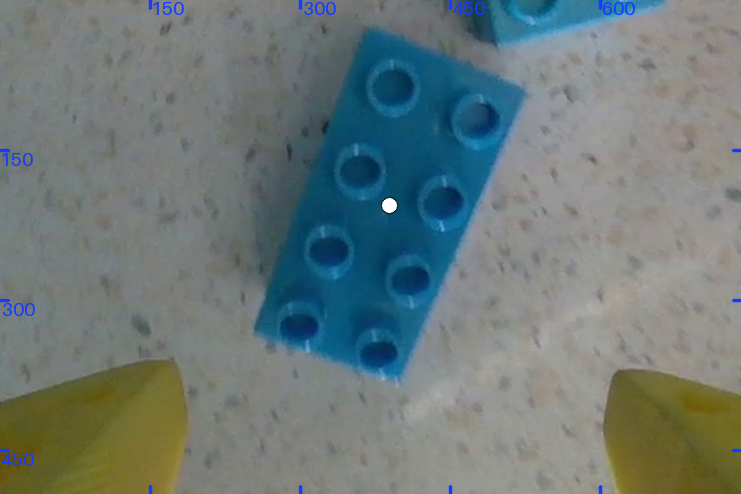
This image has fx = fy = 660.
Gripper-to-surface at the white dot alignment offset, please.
0.1 cm left and 1.1 cm up
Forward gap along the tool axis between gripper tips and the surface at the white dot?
Around 3.7 cm
